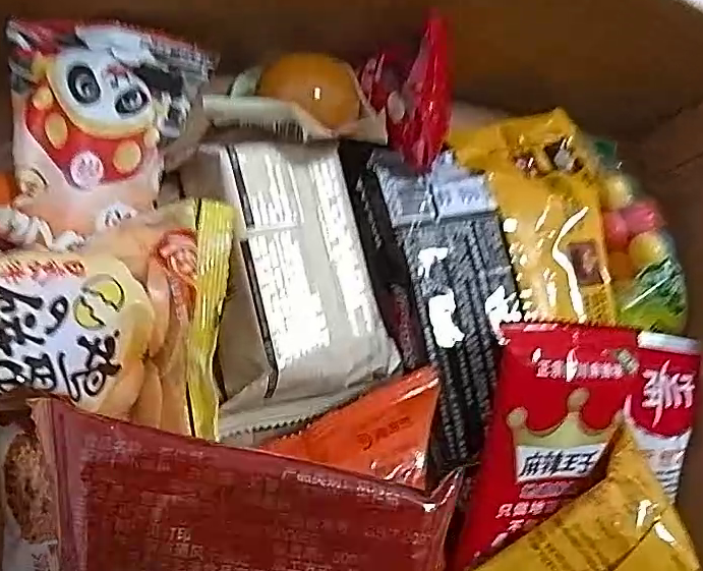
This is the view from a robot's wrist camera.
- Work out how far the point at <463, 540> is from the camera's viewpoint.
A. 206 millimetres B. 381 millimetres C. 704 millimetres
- A.
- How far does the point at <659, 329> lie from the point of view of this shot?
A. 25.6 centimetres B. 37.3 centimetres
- A.
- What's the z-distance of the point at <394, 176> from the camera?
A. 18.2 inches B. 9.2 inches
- B.
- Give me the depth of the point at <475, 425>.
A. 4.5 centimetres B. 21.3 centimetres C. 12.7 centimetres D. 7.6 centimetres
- B.
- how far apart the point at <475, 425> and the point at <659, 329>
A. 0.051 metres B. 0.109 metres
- B.
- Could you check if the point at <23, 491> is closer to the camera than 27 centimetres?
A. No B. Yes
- B.
